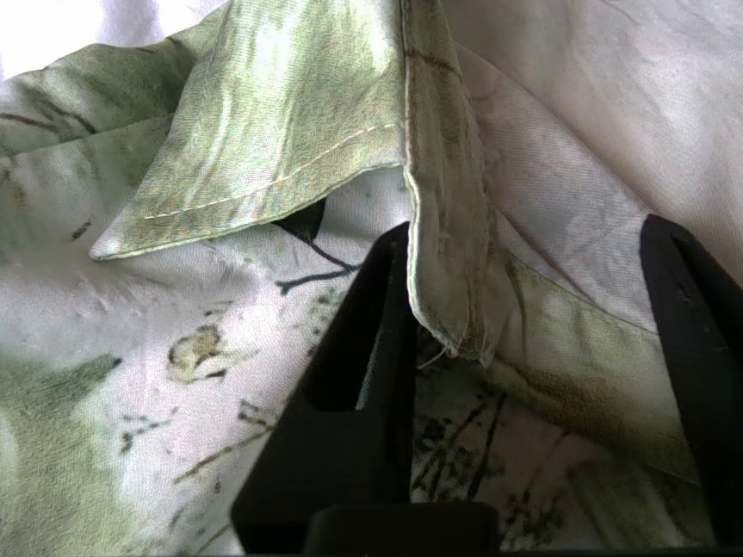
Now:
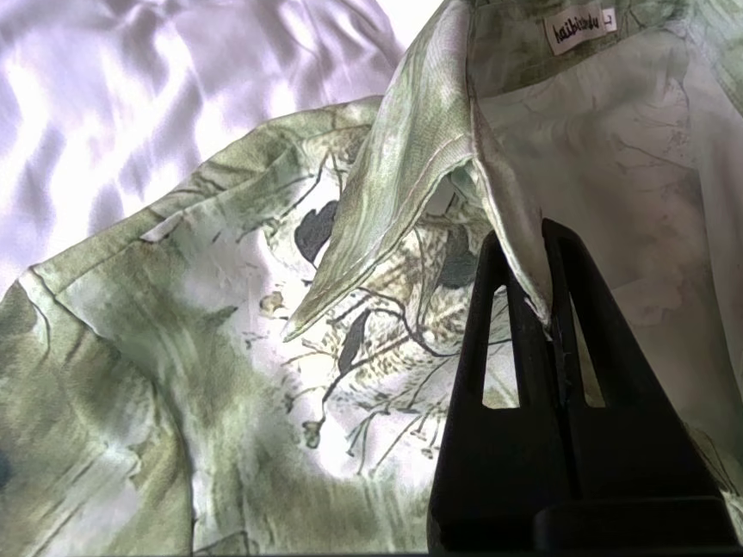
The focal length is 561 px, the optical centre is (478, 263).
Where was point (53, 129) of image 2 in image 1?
out of view
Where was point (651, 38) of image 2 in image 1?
out of view
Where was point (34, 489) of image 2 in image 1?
out of view
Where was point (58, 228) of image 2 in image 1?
out of view
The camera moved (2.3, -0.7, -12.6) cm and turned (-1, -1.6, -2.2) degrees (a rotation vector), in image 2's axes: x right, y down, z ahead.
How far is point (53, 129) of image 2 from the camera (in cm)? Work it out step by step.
Same point in image 1: out of view, so can't triangulate
Estimated depth ≈ 24.2 cm
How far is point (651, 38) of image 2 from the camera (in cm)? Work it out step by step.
Same point in image 1: out of view, so can't triangulate
Estimated depth ≈ 28.9 cm
